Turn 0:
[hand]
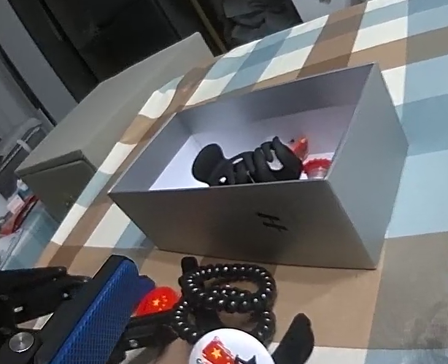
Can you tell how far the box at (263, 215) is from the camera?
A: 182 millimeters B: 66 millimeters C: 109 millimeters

A

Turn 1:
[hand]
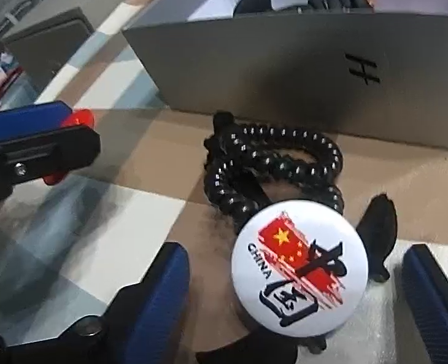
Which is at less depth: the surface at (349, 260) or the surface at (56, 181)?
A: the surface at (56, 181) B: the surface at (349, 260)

B

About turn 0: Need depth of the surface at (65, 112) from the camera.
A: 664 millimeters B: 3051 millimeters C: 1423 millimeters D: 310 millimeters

B

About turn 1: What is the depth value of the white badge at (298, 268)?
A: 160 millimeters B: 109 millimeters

B

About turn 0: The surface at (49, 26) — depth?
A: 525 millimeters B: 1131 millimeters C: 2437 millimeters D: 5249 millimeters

C

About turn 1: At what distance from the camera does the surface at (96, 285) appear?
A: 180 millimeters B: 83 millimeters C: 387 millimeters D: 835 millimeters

A

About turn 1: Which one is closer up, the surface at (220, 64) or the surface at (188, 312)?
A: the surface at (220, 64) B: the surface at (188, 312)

B

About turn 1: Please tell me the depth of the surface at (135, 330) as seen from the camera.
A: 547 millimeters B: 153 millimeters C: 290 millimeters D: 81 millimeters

D

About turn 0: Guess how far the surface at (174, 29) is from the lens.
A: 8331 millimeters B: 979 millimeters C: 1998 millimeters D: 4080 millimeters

C

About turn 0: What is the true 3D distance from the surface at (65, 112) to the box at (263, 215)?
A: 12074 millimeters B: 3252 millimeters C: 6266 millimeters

B

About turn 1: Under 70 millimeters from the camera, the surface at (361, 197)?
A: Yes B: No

B

